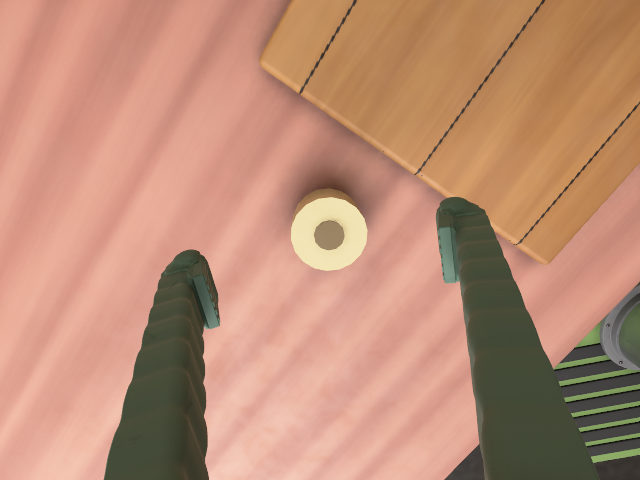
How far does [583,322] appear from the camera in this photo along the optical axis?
422 mm

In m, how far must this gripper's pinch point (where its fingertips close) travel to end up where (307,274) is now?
0.165

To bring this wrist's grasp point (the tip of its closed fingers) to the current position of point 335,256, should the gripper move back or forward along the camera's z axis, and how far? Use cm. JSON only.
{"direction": "forward", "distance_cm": 10.7}

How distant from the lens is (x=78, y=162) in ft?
1.161

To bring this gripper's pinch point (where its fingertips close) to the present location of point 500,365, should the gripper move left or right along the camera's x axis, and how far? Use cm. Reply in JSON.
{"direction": "right", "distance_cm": 4.2}

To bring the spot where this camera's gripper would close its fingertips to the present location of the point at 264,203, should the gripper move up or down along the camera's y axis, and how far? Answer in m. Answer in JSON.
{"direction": "up", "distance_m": 0.045}

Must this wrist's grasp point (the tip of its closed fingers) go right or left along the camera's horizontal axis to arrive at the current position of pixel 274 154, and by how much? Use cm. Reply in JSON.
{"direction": "left", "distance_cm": 4.6}

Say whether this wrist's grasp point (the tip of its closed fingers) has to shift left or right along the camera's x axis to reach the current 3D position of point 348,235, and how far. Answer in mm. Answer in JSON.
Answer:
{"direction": "right", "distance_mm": 24}

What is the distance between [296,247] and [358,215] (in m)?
0.063

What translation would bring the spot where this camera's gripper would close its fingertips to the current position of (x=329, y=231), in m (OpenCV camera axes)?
(0.006, -0.016, 0.098)

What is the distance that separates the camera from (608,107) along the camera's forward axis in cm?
33.3

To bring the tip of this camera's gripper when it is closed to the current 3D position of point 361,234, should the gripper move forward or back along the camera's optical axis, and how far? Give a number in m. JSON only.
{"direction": "forward", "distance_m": 0.101}

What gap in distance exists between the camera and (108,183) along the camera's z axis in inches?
14.20

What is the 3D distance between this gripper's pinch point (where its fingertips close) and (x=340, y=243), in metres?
0.103

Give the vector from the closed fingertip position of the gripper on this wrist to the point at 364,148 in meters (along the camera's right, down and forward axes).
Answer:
(0.041, -0.097, 0.123)

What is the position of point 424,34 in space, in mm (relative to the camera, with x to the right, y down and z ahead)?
(88, -174, 311)

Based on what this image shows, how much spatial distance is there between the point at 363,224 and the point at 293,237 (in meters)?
0.064

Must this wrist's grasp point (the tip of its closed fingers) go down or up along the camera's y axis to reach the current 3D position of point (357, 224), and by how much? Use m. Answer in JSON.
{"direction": "up", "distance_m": 0.023}

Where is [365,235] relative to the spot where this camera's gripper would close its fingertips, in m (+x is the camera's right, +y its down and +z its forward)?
(0.039, -0.013, 0.102)

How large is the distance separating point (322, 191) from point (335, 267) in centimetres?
7.4
